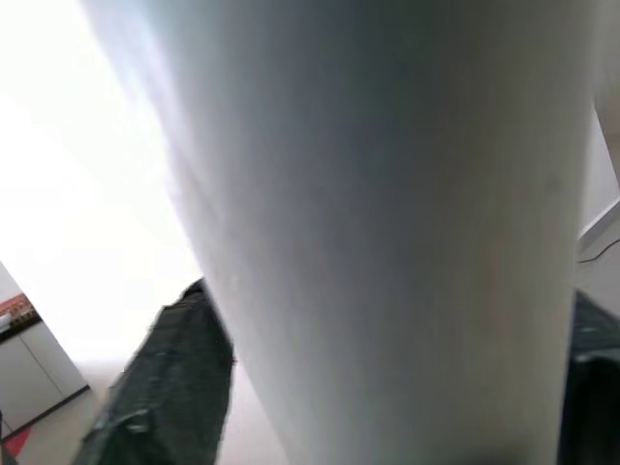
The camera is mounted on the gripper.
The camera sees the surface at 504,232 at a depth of 4.2 centimeters.
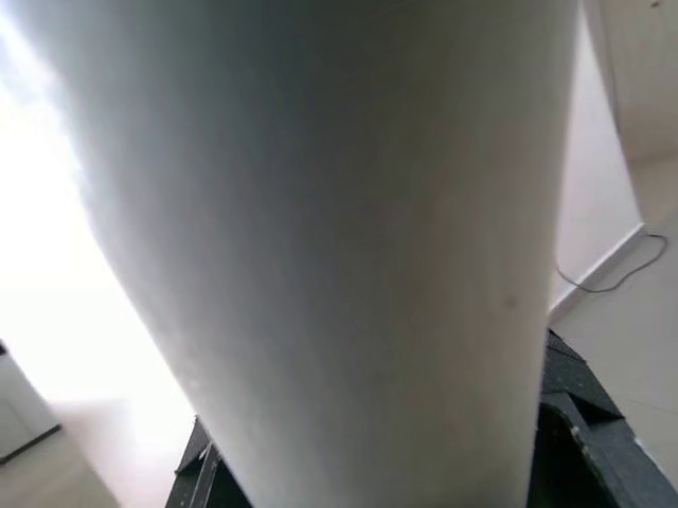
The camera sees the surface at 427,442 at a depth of 6.2 centimeters.
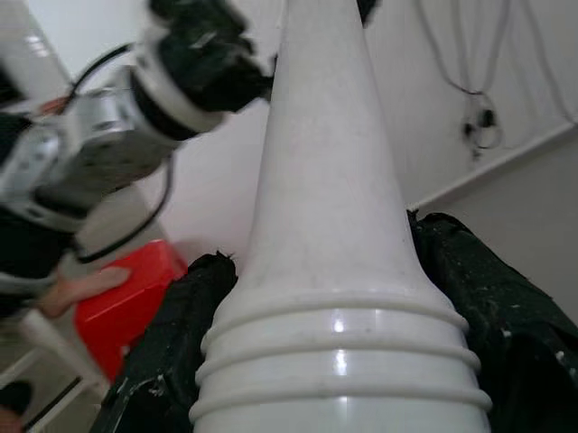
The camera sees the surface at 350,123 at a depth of 7.6 centimeters.
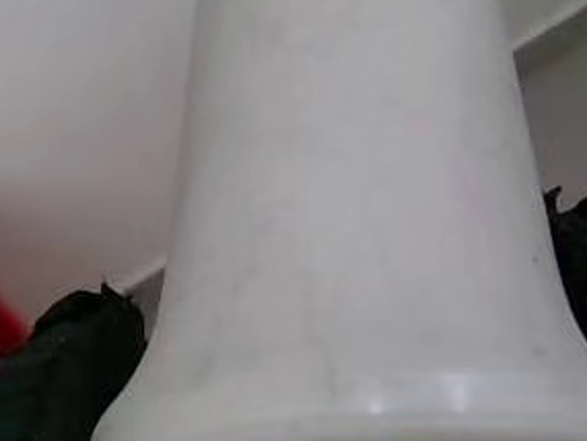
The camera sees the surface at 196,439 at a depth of 5.7 centimeters.
